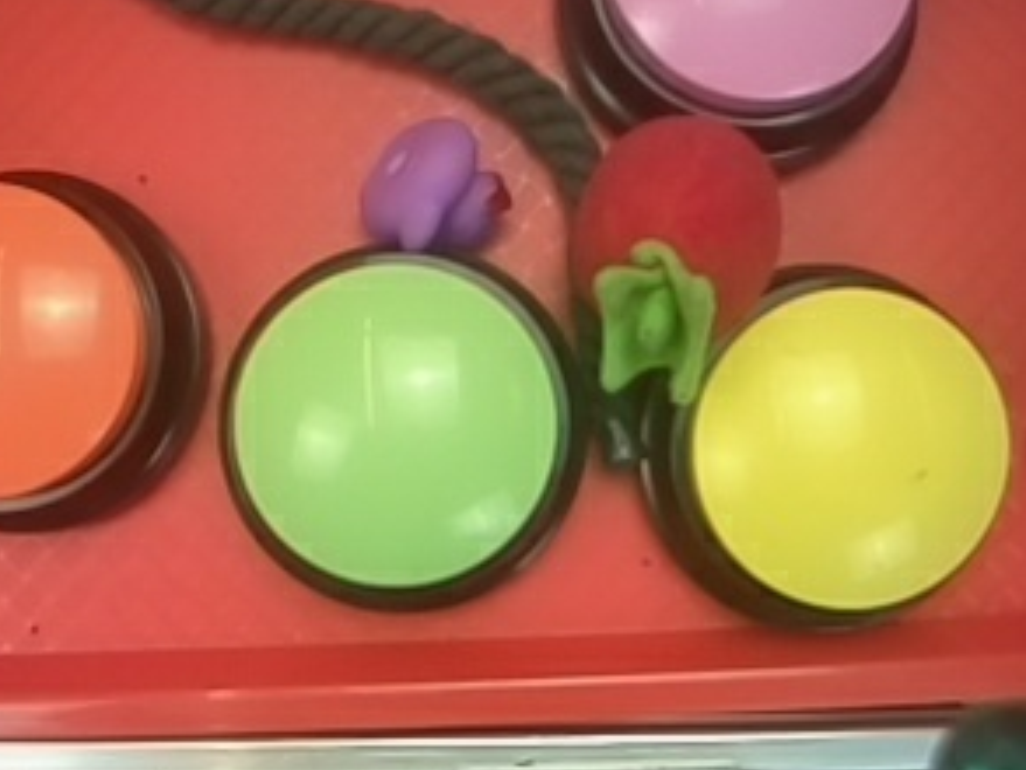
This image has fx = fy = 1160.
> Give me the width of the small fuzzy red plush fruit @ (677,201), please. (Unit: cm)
4.3 cm
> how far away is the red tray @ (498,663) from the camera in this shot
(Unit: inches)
10.9 in
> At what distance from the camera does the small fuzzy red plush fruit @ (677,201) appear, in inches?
9.2 in
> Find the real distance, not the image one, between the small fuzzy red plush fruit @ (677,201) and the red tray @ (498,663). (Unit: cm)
11.6 cm
